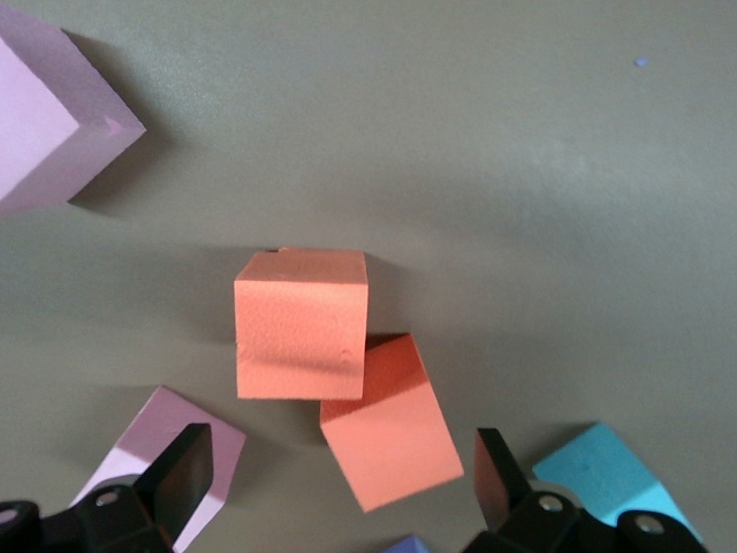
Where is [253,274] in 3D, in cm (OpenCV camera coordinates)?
(-5.4, -0.3, 20.4)

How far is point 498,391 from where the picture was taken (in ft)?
0.97

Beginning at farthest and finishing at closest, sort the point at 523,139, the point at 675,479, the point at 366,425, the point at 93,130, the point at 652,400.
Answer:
the point at 675,479
the point at 652,400
the point at 523,139
the point at 366,425
the point at 93,130

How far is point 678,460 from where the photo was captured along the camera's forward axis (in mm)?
323

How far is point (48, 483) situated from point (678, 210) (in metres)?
0.43

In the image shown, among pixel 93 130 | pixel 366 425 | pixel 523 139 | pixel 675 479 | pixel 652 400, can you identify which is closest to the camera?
pixel 93 130

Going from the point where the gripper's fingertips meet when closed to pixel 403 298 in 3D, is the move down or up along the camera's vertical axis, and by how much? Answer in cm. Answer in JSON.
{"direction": "up", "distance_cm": 5.2}

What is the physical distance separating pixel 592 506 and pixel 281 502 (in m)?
0.20

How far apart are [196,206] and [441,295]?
5.90 inches

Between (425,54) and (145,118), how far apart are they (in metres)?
0.15

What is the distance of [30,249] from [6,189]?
80mm

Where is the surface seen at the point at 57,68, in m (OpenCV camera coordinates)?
(-0.133, -0.090, 0.186)

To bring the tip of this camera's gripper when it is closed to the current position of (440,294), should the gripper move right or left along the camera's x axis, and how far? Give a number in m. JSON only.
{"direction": "right", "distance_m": 0.052}

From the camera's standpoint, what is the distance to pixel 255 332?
0.20m

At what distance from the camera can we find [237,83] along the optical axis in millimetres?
228

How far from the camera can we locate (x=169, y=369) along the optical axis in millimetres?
273

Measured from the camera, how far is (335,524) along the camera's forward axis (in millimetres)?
318

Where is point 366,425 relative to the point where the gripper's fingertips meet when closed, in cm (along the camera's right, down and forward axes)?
(0.8, 1.1, 6.1)

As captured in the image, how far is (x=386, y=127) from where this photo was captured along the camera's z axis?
0.787 ft

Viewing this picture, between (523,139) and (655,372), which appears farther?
(655,372)

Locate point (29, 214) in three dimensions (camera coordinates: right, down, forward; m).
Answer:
(-0.186, -0.036, 0.240)

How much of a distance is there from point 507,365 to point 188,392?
0.669 ft

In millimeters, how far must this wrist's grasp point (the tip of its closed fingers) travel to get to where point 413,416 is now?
69

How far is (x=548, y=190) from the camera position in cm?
25.6

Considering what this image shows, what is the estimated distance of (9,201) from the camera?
18.7cm

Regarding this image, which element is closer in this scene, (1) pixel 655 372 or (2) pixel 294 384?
(2) pixel 294 384

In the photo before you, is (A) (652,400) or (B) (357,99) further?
(A) (652,400)
